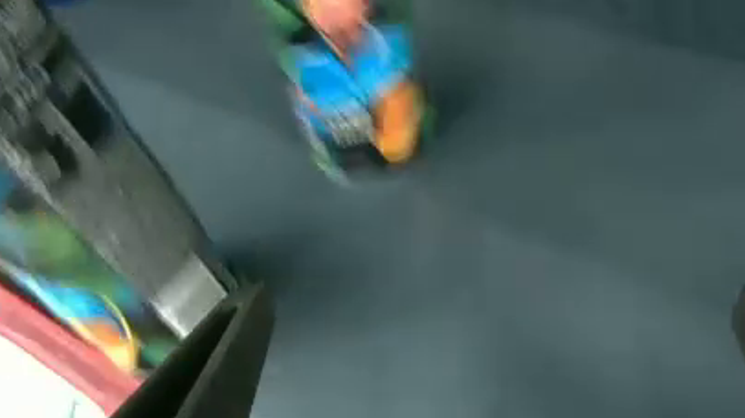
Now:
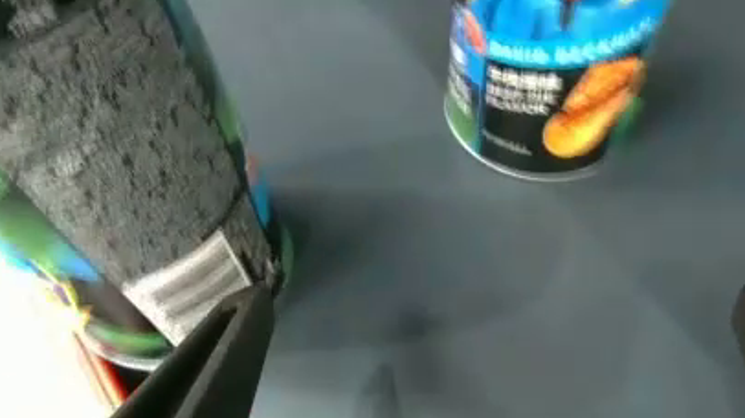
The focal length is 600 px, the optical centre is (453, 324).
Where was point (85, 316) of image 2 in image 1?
[136, 346]
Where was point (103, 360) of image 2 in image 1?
hidden
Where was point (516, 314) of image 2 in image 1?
[400, 261]
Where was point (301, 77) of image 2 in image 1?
[214, 176]
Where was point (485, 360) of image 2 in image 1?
[389, 292]
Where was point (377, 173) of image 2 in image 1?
[284, 214]
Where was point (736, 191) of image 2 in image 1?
[515, 144]
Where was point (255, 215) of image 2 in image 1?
[217, 252]
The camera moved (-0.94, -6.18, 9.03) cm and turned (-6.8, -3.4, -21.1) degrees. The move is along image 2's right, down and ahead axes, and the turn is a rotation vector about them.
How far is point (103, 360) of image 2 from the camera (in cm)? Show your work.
In image 1: hidden, so can't triangulate
Depth by eye ≈ 17.4 cm
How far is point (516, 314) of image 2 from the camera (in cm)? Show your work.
In image 1: (400, 261)
Lens distortion: small
Corrected for the turn = (400, 261) rotated by (6.8, 3.4, 21.1) degrees = (474, 181)
Parallax in y = 181 − 314 = -133 px
Pixels from centre = 181 − 324 = -143 px
Depth = (focal length × move down − pixels from centre × move ahead) / parallax = (600 × (-6.18) − (-143) × 9.03) / (-133) = (-3708 − (-1291.29)) / (-133) = -2416.71 / (-133) = 18.2 cm
